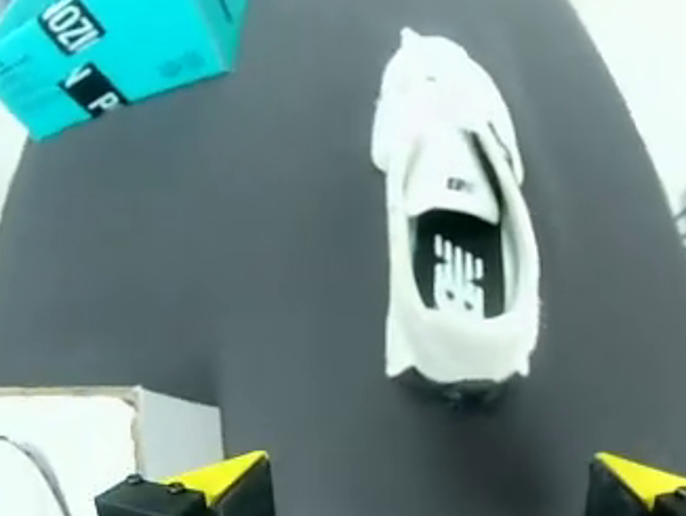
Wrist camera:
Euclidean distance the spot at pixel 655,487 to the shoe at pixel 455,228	8.9 inches.
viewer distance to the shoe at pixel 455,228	11.0 inches.
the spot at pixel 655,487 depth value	2.5 inches.
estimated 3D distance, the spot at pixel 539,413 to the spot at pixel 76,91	21.4 inches.
